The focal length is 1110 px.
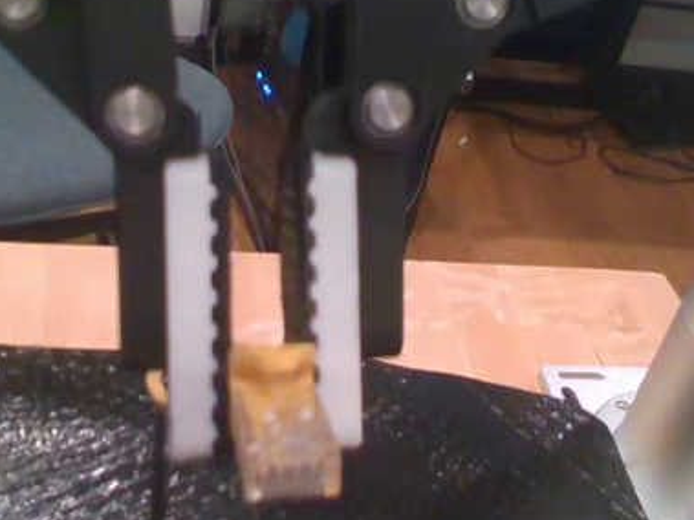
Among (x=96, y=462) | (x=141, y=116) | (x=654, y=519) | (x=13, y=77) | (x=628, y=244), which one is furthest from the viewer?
(x=628, y=244)

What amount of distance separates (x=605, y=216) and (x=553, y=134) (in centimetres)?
26.8

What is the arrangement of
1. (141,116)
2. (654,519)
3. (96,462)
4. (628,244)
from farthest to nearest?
(628,244) > (654,519) > (96,462) > (141,116)

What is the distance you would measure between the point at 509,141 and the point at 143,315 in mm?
2122

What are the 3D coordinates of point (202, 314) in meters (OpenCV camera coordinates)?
(-0.019, 0.007, 0.149)

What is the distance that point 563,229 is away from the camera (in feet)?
6.648

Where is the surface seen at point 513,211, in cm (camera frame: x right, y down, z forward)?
(30.2, -8.8, 203.5)

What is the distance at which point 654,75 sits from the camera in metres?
2.391

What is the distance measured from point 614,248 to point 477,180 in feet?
0.913

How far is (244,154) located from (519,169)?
56.2 cm

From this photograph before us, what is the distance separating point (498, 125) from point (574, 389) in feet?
5.468

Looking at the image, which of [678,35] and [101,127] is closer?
[101,127]

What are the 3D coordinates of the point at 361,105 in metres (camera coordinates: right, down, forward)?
(0.002, -0.020, 0.146)

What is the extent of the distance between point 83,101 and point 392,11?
0.042 metres

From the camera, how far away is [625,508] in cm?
49.4

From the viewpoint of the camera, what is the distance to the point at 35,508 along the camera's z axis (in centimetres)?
42.3

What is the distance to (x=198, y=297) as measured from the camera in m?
0.148

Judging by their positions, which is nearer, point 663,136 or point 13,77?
point 13,77

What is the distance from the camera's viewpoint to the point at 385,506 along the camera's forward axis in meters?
0.460

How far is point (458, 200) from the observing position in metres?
2.031

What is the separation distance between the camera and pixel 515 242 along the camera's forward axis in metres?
1.961

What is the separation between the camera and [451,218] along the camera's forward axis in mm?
1980

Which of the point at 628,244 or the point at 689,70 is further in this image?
the point at 689,70
